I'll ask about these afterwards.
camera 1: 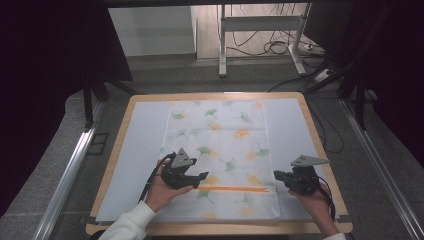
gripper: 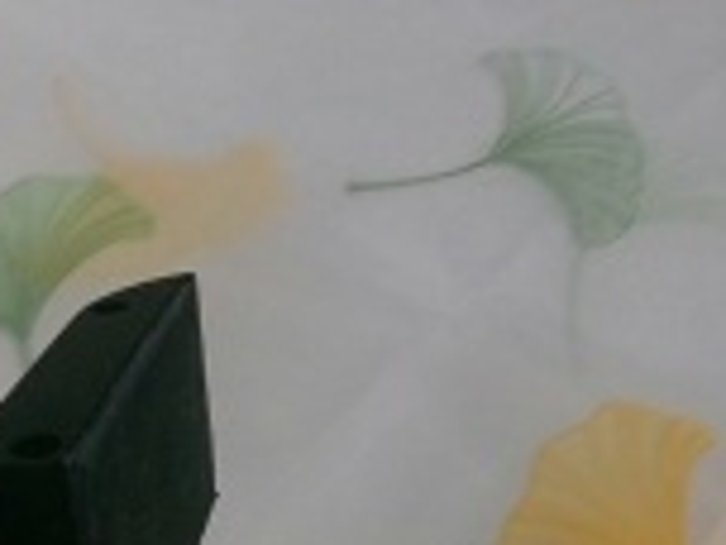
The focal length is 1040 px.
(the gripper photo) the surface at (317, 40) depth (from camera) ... 9.2 inches
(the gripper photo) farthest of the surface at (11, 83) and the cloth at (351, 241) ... the surface at (11, 83)
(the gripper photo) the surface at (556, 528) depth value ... 6.3 inches
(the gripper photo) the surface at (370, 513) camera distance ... 6.4 inches
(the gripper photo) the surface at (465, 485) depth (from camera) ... 6.5 inches
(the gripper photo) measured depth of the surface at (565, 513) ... 6.3 inches
